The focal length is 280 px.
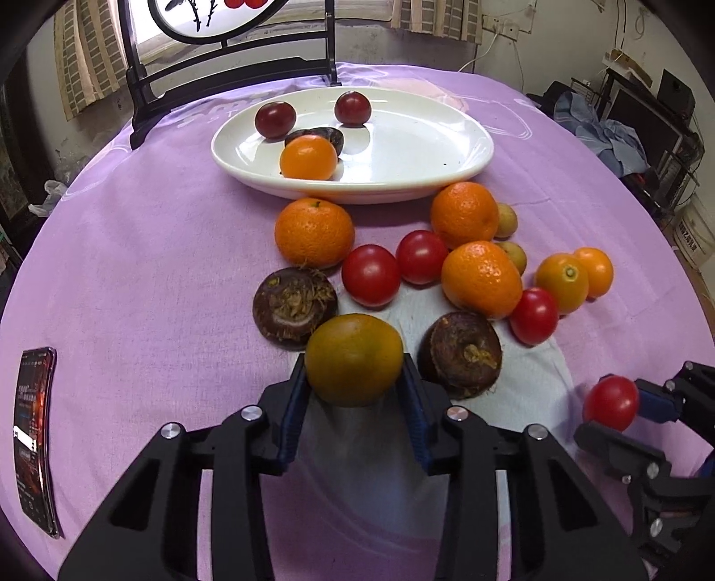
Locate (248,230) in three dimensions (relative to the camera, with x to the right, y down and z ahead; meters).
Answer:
(-0.071, -0.043, 0.173)

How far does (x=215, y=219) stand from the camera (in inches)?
7.11

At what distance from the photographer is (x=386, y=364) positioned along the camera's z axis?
0.317ft

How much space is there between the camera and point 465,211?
0.140m

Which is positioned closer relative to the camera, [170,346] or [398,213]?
[170,346]

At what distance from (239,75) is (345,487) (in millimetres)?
529

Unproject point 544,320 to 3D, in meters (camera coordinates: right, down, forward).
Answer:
(0.098, 0.013, 0.115)

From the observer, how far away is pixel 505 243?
0.142m

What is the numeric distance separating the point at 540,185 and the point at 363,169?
0.187 meters

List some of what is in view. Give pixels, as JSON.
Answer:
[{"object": "phone", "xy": [35, 439]}]

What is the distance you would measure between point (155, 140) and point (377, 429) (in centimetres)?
45.0

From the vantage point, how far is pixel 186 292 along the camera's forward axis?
0.481ft

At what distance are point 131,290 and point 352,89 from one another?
12.99 inches

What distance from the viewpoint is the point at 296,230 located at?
5.18 inches

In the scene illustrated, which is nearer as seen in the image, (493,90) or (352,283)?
(352,283)

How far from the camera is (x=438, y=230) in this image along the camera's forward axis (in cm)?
15.5

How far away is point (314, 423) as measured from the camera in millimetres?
111

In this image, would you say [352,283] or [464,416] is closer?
[464,416]
